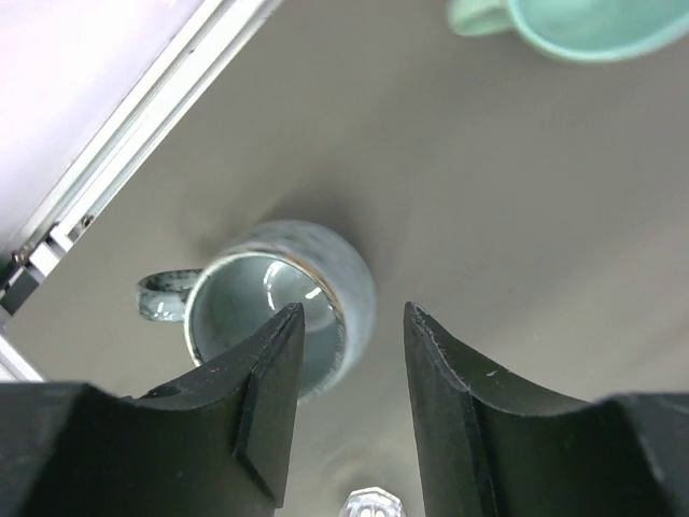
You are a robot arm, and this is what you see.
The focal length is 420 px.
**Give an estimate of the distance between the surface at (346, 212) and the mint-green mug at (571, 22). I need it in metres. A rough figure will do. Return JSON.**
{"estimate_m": 0.16}

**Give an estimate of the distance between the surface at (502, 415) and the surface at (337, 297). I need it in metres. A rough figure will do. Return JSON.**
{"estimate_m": 0.15}

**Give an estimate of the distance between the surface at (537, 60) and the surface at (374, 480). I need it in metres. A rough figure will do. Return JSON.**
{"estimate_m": 0.29}

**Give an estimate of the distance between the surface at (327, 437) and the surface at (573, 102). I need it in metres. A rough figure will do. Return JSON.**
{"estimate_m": 0.27}

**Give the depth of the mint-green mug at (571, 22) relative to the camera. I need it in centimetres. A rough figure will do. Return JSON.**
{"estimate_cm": 21}

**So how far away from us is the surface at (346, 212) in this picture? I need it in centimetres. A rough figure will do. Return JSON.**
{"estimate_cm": 27}

